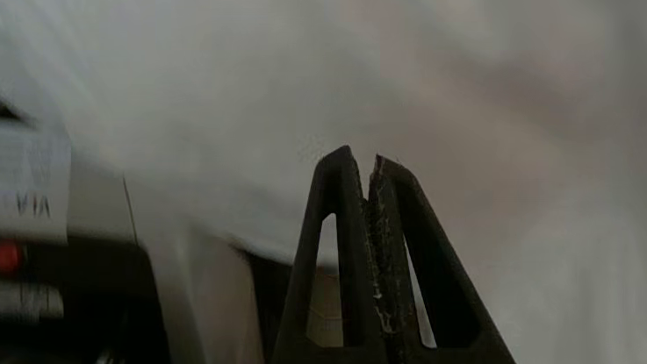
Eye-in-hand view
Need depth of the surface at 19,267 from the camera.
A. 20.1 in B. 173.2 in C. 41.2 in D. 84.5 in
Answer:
A.
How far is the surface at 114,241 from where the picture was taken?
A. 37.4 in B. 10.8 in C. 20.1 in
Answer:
C.
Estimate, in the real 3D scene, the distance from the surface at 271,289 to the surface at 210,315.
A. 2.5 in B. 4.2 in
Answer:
A.
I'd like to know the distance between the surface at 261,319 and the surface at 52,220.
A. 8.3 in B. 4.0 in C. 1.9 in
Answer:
A.
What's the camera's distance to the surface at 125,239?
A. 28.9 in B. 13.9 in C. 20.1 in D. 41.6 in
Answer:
C.
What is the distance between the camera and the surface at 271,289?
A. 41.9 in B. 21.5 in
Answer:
B.
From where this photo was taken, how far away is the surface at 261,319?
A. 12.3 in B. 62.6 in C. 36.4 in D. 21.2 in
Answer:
D.
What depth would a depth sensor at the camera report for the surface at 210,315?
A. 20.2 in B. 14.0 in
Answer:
A.
